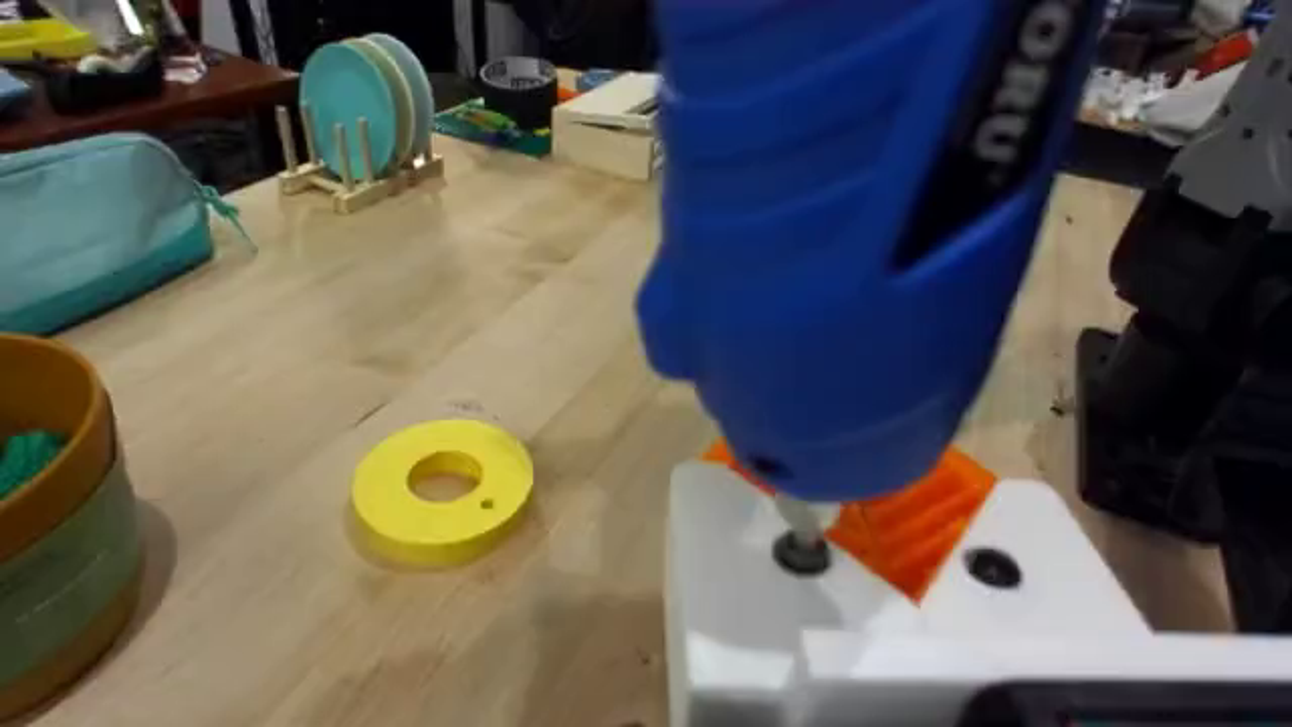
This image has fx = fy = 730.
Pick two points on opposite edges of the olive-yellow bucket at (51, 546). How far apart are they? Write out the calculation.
Physical span ≈ 13.0 cm
Opposite edges: (72, 352), (72, 685)
Apparent span = 685 - 352 = 333 px
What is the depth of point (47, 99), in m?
1.17
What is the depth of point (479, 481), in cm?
38.3
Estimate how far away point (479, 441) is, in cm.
39.2
